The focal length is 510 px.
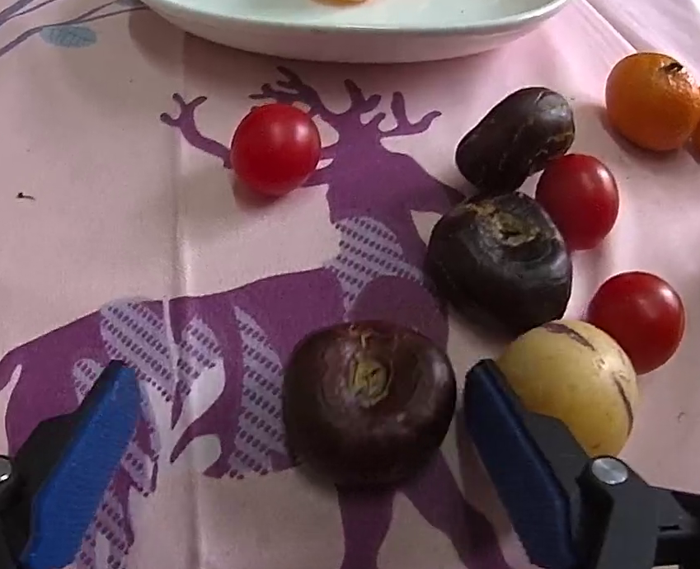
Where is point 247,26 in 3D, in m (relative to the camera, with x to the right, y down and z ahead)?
(-0.037, -0.097, 0.171)

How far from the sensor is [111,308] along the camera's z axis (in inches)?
5.62

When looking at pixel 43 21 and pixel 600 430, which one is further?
pixel 43 21

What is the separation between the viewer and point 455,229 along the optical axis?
0.462ft

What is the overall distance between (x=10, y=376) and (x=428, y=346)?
12.3 cm

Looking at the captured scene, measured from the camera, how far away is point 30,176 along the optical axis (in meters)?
0.17

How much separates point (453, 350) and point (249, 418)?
0.06 m

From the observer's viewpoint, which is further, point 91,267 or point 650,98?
point 650,98

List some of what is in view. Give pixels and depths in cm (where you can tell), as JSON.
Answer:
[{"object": "yellow striped melon", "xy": [571, 397], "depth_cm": 10.3}, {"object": "dark purple fruit", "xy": [369, 405], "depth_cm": 11.2}, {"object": "white plate", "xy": [439, 17]}]

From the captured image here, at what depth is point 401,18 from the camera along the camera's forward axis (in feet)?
0.74

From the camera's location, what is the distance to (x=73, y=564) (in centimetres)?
10.3

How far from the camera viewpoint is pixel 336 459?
11.0cm

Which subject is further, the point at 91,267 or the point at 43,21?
the point at 43,21

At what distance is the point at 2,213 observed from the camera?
159 millimetres

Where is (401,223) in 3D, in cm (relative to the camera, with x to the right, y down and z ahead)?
(1.7, -2.0, 16.4)

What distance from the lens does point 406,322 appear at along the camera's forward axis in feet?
0.48

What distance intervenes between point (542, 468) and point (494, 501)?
4.5cm

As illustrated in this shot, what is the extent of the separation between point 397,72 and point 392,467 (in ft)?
0.55
